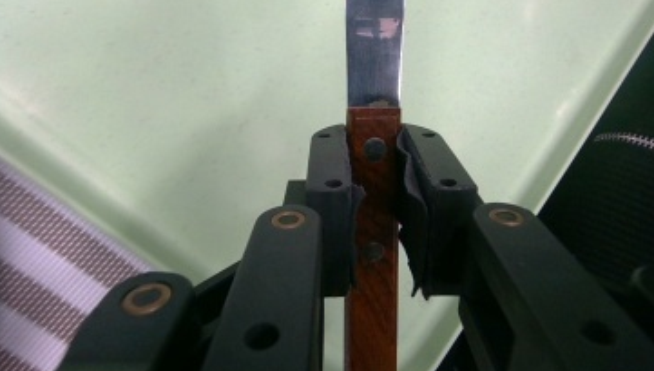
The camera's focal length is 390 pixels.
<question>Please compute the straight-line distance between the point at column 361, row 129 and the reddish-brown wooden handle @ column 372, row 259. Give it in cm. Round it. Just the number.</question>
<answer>3</answer>
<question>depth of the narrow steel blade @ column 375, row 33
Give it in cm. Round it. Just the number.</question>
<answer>9</answer>
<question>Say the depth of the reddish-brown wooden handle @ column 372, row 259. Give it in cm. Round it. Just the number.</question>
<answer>10</answer>
